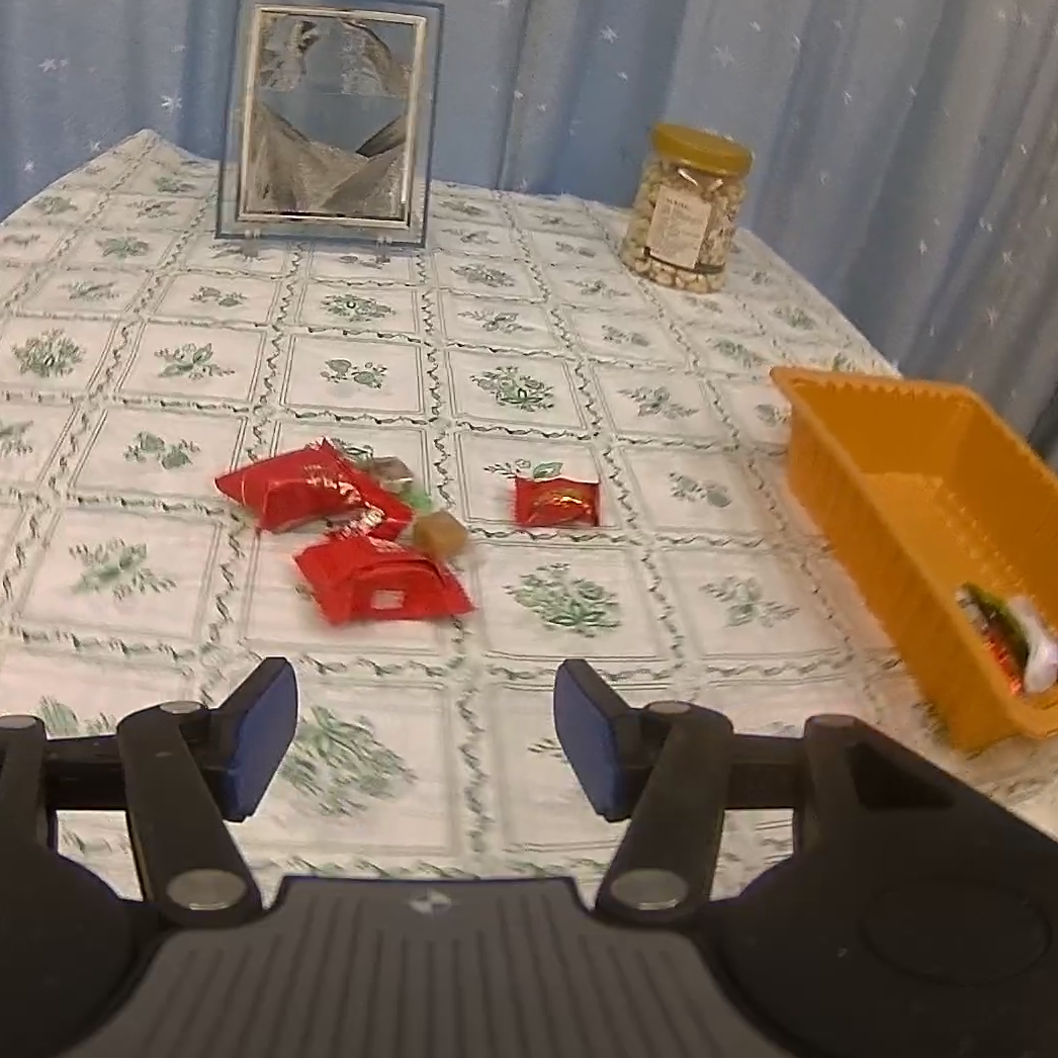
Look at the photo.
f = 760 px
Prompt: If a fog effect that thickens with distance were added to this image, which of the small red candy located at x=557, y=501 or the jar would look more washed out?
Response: The jar.

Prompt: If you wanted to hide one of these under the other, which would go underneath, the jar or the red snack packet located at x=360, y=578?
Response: The red snack packet.

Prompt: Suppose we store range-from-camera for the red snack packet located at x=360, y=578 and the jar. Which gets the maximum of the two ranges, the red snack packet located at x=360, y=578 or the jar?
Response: The jar.

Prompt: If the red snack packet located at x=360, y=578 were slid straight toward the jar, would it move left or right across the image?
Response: Right.

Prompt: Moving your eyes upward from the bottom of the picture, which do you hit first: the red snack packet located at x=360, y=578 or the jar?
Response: The red snack packet.

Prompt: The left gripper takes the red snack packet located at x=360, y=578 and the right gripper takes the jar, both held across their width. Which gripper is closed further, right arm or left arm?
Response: Left arm.

